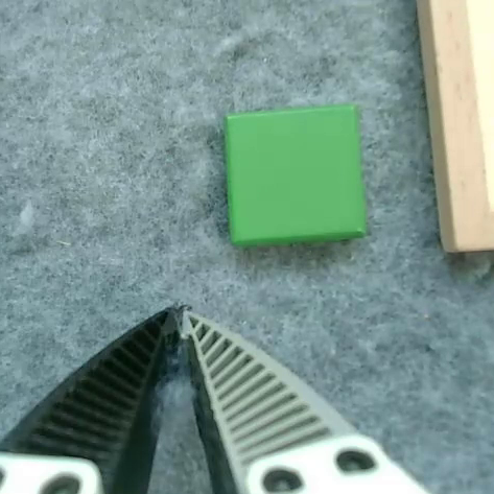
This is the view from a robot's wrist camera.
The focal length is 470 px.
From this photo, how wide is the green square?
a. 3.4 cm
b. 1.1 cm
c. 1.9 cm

a.

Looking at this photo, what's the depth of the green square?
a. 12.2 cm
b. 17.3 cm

a.

